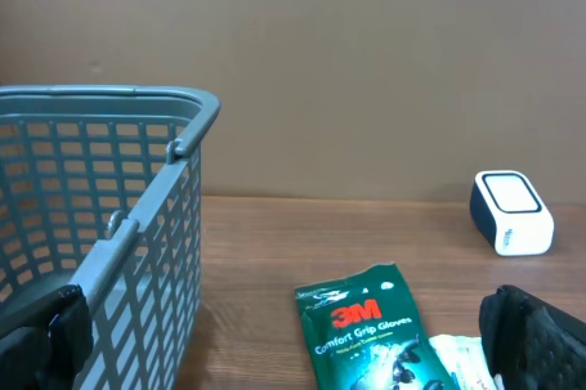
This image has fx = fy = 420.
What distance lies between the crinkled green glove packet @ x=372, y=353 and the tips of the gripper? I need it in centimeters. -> around 38.8 cm
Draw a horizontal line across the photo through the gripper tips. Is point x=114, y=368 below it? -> yes
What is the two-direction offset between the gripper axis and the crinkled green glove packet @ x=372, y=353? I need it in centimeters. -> right: 8.4 cm and down: 30.1 cm
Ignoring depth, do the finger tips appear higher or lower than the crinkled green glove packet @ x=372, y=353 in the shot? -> higher
